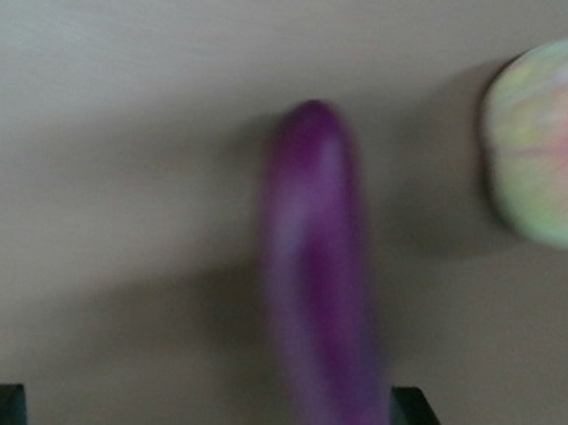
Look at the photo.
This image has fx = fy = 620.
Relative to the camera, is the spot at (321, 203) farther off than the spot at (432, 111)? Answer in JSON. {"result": false}
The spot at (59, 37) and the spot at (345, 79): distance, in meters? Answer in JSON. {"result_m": 0.112}
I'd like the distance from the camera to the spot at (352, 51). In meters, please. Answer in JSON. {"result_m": 0.242}
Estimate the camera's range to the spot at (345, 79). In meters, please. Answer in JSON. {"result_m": 0.244}
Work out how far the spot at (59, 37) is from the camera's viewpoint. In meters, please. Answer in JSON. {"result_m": 0.221}
